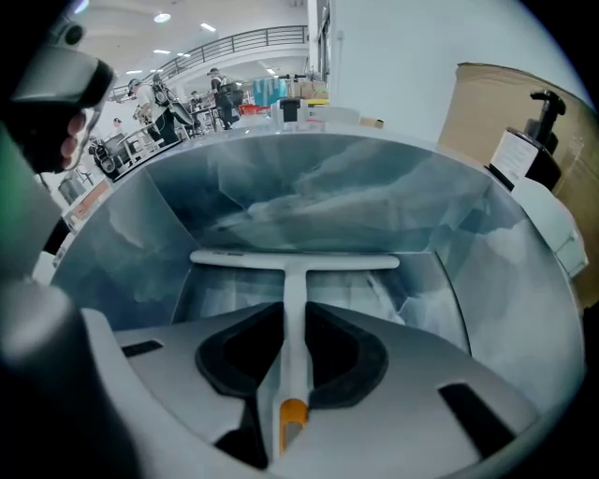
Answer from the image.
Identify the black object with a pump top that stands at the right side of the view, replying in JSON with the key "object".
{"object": "pump dispenser bottle"}
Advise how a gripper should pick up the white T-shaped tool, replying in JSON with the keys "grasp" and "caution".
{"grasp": "close the jaws around the straight handle and lift steadily", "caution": "keep the wide crossbar from knocking against the surrounding walls"}
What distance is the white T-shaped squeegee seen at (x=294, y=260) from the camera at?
14.2 cm
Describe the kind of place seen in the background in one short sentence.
It is a large, bright indoor workspace with people, equipment and a railed upper level.
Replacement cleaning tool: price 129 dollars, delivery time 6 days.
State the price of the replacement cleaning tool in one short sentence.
The replacement cleaning tool costs 129 dollars.
